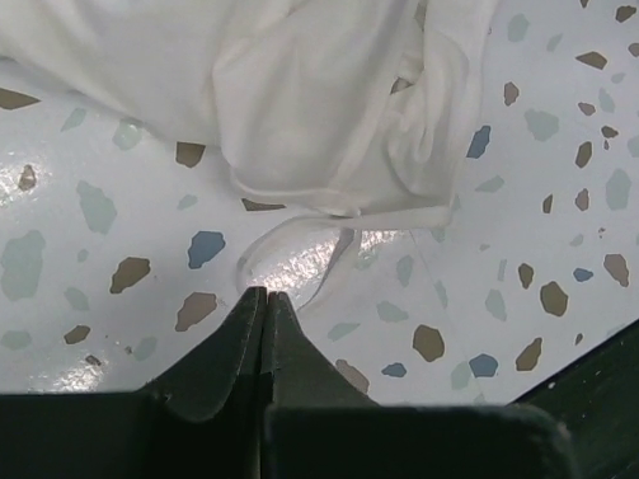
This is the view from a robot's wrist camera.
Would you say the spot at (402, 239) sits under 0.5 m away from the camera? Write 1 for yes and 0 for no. 1
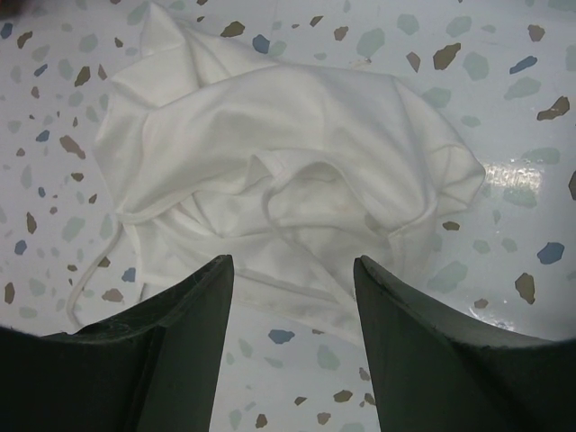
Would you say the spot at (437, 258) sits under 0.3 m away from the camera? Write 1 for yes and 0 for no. 1
